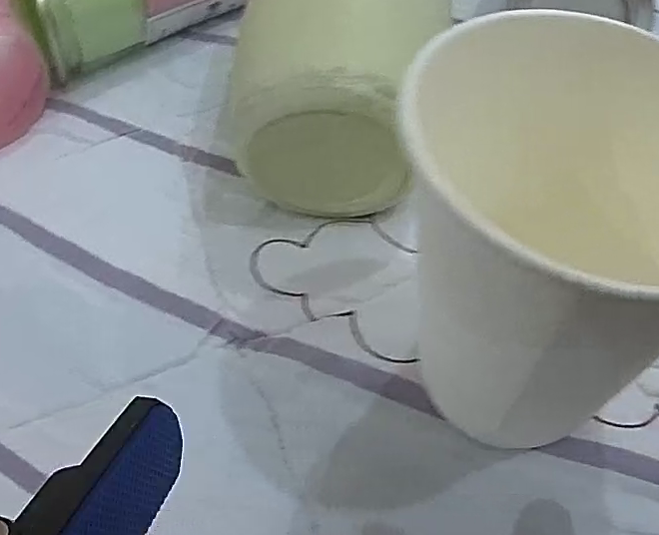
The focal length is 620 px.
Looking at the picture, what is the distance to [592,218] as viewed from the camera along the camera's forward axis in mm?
133

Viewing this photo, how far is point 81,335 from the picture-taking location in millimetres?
174

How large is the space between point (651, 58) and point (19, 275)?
0.635 ft

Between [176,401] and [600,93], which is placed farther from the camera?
[176,401]

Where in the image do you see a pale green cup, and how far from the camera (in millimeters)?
(335, 59), 159 millimeters

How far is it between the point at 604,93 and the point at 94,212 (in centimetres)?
16.6

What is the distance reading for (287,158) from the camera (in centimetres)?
17.7

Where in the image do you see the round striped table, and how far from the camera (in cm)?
[46,328], 17.5 cm

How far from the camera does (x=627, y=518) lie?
0.130m

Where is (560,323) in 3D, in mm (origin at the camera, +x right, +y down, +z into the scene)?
(33, 9, 85)

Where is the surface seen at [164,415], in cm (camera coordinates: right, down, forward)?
(-3.1, 2.7, 11.0)

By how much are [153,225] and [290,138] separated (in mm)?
60

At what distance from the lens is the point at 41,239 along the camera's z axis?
198 millimetres

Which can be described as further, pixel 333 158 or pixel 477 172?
pixel 333 158

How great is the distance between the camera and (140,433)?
0.328 ft

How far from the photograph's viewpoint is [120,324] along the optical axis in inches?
6.91

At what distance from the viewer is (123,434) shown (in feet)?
0.324

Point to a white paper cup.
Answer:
[565, 259]

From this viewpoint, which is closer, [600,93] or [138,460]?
[138,460]

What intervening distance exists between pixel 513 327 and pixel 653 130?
6.1 centimetres
